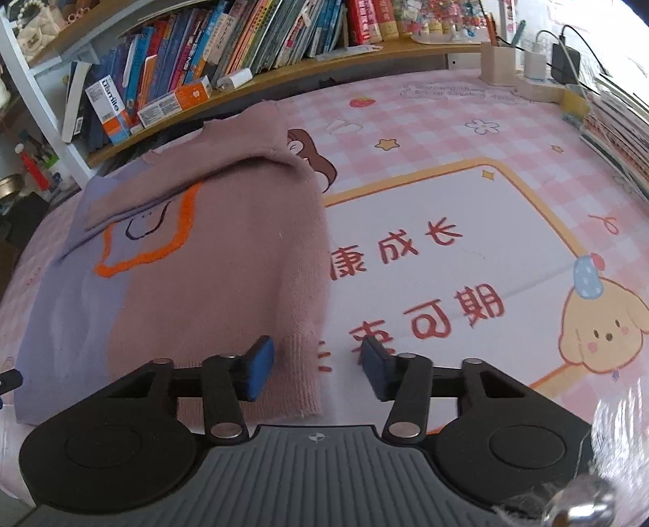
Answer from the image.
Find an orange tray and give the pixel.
There isn't an orange tray in this view.
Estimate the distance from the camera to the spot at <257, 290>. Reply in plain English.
204 mm, roughly.
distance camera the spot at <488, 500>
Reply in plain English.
The spot at <488, 500> sits about 33 mm away.
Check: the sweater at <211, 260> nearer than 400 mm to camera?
Yes
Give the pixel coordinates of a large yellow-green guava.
The camera can't see the large yellow-green guava from here.
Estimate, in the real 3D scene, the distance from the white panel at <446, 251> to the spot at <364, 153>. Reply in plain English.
Just about 152 mm.
